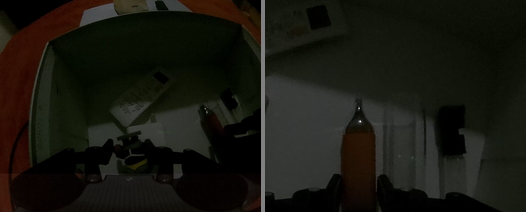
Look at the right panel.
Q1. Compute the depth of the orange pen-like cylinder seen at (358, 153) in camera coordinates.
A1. 130 millimeters

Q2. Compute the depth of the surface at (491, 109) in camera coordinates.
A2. 215 millimeters

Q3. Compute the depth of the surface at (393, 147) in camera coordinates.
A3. 184 millimeters

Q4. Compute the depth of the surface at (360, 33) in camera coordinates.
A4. 199 millimeters

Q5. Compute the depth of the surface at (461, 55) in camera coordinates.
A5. 218 millimeters

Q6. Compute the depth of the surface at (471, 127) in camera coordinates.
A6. 205 millimeters

